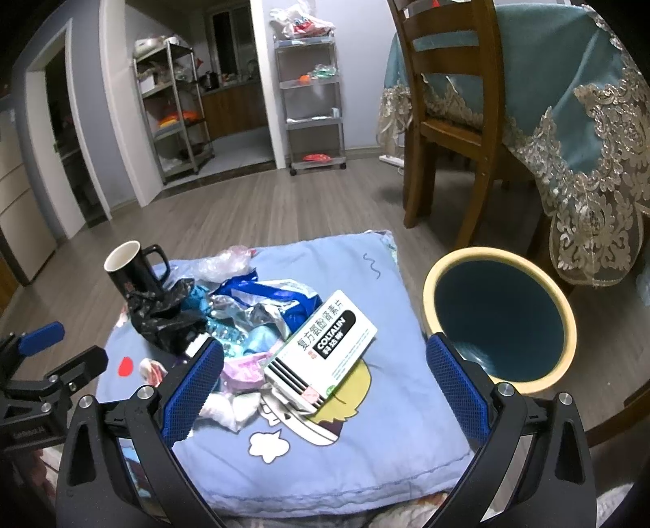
<question>Give the pixel coordinates of the black mug.</question>
<answer>(134, 268)</answer>
<question>How do the spot at (191, 174) and the spot at (288, 167) compare, which is closer to the camera?</question>
<answer>the spot at (288, 167)</answer>
<question>For the log: distance between the spot at (482, 338) and the spot at (145, 302)? Answer in inches.</question>
<answer>24.9in</answer>
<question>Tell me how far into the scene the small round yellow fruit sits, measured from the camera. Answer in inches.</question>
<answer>I can't find the small round yellow fruit in this picture.</answer>
